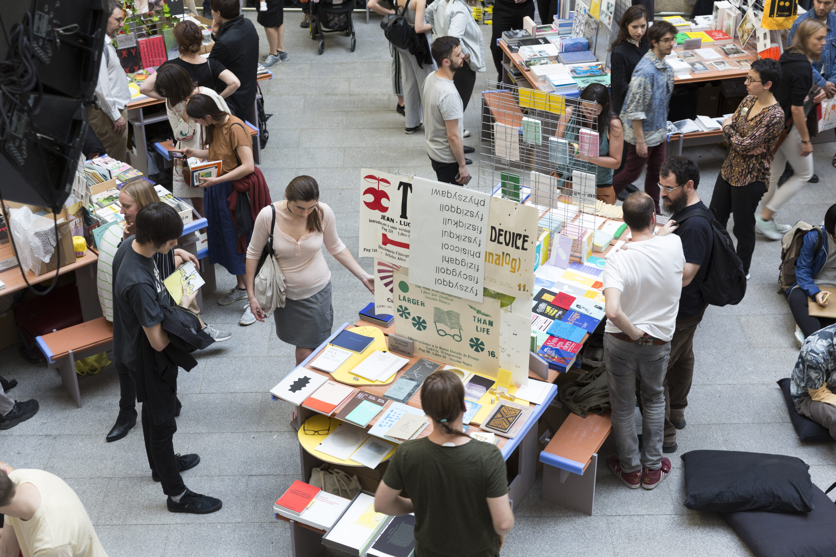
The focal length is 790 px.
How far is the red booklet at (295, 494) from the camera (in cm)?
380.3
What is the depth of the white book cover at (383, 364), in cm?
410.2
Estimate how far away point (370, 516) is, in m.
3.697
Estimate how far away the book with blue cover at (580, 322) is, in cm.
444.5
